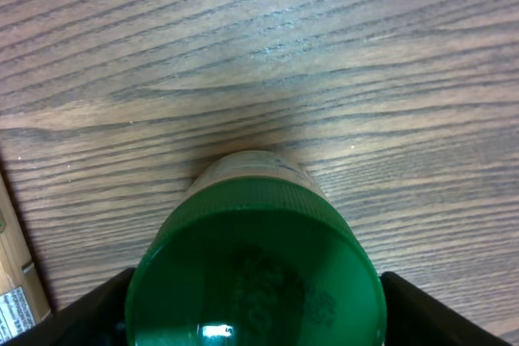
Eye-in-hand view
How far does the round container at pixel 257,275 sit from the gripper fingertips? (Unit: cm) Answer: 2.7 centimetres away.
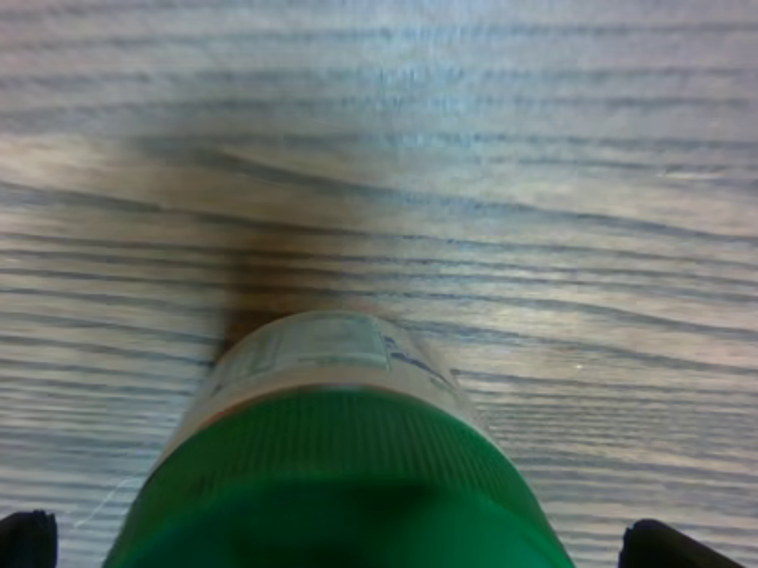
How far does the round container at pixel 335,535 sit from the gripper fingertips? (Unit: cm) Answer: 3.2 centimetres away.
